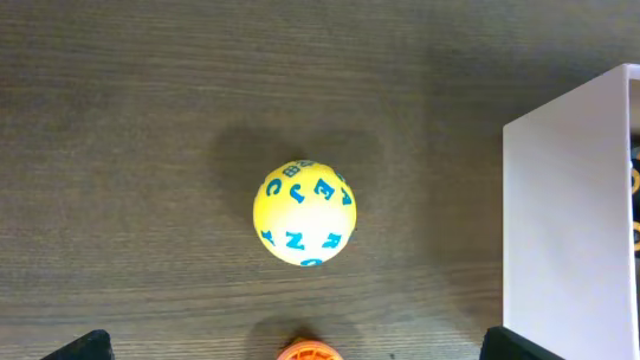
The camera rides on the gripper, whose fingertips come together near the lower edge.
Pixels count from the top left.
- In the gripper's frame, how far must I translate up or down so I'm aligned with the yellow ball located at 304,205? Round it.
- 2 cm down
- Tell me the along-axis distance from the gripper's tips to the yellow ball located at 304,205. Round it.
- 13 cm
